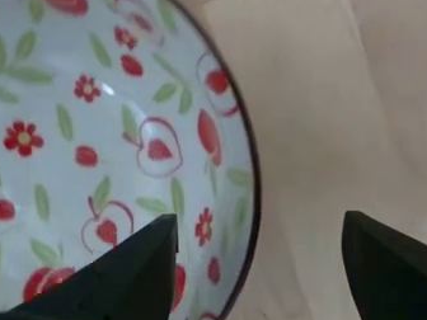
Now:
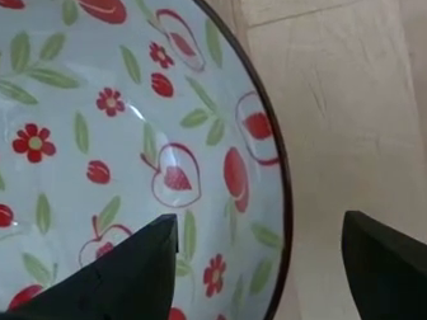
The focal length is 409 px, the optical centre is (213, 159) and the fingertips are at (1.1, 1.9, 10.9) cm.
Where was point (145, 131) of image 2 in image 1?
[123, 111]
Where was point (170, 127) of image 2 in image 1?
[145, 103]
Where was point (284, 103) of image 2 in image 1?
[244, 64]
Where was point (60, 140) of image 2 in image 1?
[46, 132]
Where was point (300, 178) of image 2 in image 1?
[262, 123]
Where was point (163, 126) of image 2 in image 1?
[138, 103]
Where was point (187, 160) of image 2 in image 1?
[165, 131]
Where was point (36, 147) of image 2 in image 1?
[25, 142]
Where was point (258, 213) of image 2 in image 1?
[230, 160]
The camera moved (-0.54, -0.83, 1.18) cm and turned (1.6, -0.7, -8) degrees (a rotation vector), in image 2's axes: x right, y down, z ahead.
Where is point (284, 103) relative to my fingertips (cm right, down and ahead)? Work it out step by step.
Match in image 1: (244, 64)
Lens distortion: small
With the camera's turn undone = (244, 64) rotated by (-1.6, 0.7, 8) degrees = (261, 81)
Shift in x = 261 - 284 = -23 px
Pixels from centre = 261 - 213 = 48 px
Depth = (focal length * move right - pixels from centre * move ahead) / shift = (409 * (-0.54) - 48 * 1.18) / (-23) = (-220.86 - 56.64) / (-23) = -277.5 / (-23) = 12.1 cm
Right of the camera = (x - centre x) * depth / focal length = (284 - 213) * 12.1 / 409 = 2.1 cm
Down from the camera = (y - centre y) * depth / focal length = (103 - 159) * 12.1 / 409 = -1.7 cm
From the fingertips = (right, down, depth) - fingertips = (2.1, -1.7, 12.1) - (1.1, 1.9, 10.9) = (1.0, -3.6, 1.2) cm
If I closed now, would that point be between the fingertips? no
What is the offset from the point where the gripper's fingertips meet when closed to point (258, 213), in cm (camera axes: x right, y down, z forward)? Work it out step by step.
Match in image 1: (230, 160)
Lens distortion: small
With the camera's turn undone = (230, 160) rotated by (-1.6, 0.7, 8) degrees = (234, 174)
Shift in y = 174 - 213 = -39 px
Pixels from centre = 174 - 159 = 15 px
Depth = (focal length * move down - pixels from centre * move ahead) / shift = (409 * (-0.83) - 15 * 1.18) / (-39) = (-339.47 - 17.7) / (-39) = -357.17 / (-39) = 9.2 cm
Right of the camera = (x - centre x) * depth / focal length = (258 - 213) * 9.2 / 409 = 1.0 cm
Down from the camera = (y - centre y) * depth / focal length = (213 - 159) * 9.2 / 409 = 1.2 cm
From the fingertips = (right, down, depth) - fingertips = (1.0, 1.2, 9.2) - (1.1, 1.9, 10.9) = (-0.1, -0.7, -1.7) cm
If I closed now, would that point be between the fingertips? maybe
